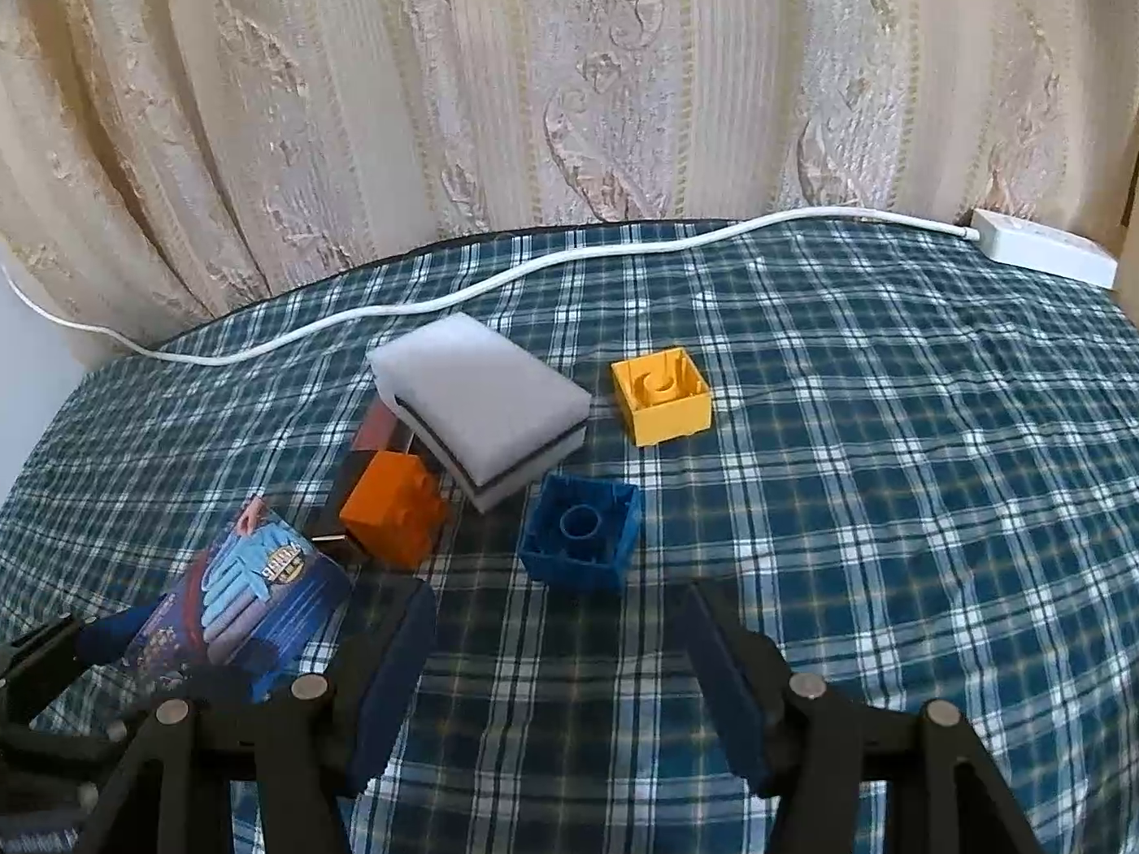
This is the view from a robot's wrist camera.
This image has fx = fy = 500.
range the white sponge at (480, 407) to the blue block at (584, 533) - 6.0 centimeters
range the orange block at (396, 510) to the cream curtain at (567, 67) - 28.1 centimeters
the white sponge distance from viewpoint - 17.9 centimeters
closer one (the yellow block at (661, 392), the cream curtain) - the yellow block
